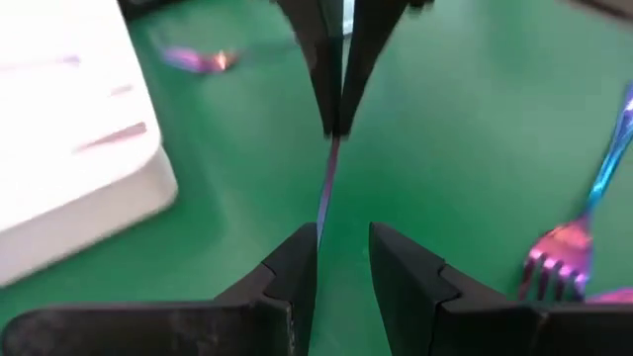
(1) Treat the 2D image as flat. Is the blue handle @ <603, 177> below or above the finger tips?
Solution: above
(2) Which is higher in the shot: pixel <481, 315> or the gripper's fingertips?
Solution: the gripper's fingertips
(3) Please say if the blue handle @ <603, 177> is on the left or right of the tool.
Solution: right
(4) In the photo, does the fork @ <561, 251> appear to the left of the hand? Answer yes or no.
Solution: no
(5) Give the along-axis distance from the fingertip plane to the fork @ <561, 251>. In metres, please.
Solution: approx. 0.030 metres
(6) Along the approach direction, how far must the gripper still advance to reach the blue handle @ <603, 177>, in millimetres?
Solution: approx. 64 millimetres
